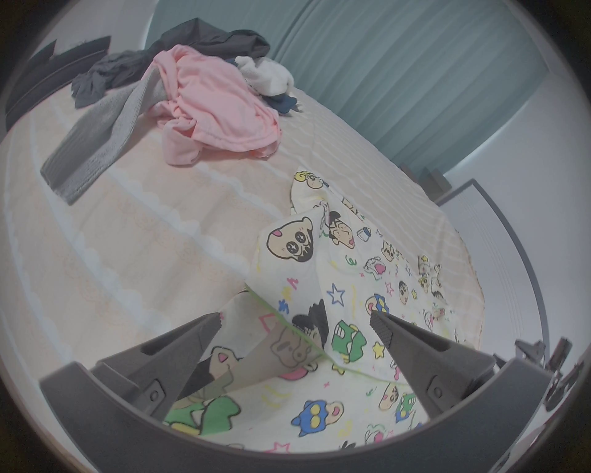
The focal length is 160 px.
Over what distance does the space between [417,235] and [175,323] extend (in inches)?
25.01

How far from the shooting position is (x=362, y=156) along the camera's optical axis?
0.58m

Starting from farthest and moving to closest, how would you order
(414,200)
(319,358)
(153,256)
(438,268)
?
1. (414,200)
2. (438,268)
3. (319,358)
4. (153,256)

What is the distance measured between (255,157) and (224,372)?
260 millimetres

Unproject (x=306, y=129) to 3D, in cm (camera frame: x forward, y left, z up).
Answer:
(39.8, -3.2, 30.2)

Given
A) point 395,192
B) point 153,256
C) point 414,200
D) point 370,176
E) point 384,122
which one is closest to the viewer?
point 153,256

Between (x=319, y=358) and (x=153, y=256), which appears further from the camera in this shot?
(x=319, y=358)

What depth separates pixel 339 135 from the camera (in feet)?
1.82

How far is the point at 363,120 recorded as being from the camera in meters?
1.03

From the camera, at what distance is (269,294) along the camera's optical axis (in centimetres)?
11.4

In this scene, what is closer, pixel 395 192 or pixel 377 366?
pixel 377 366

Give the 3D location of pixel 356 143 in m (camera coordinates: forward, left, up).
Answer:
(0.654, -0.289, 0.435)

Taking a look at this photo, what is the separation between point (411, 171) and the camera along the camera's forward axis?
127.5 cm

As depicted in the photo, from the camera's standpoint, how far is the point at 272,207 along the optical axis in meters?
0.19

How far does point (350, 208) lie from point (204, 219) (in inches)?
8.90

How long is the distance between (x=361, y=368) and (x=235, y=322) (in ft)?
0.47

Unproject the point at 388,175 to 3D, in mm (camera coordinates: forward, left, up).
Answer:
(656, -439, 284)

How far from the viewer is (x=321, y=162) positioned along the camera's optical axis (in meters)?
0.33

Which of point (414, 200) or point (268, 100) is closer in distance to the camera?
point (268, 100)

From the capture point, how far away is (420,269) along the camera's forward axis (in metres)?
0.34

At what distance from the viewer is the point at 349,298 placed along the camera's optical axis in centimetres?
18.0

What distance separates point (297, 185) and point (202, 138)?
5.18 inches

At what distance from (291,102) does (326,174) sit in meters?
0.23
